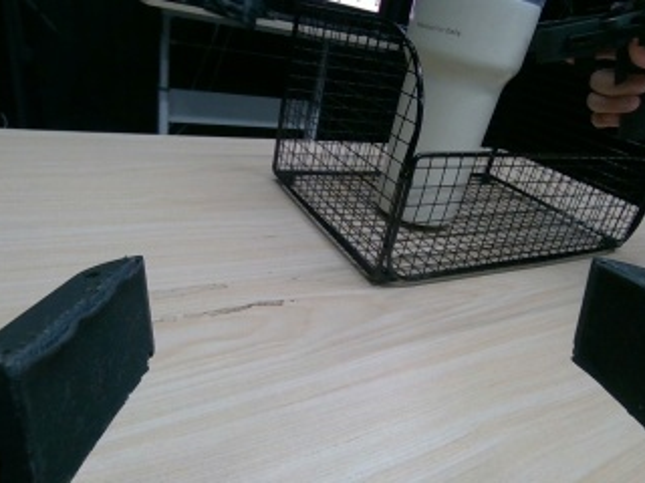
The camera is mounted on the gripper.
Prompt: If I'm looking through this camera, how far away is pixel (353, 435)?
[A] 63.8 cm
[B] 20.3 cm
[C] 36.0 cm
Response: [B]

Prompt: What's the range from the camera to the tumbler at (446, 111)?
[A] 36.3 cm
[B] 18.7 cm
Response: [A]

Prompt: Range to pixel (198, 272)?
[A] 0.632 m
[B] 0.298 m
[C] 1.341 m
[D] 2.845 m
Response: [B]

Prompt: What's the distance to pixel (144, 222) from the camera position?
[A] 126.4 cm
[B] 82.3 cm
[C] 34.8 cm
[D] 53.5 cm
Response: [C]

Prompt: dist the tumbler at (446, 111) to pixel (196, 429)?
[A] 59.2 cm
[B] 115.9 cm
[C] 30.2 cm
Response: [C]

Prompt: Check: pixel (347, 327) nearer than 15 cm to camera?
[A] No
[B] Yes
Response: [A]

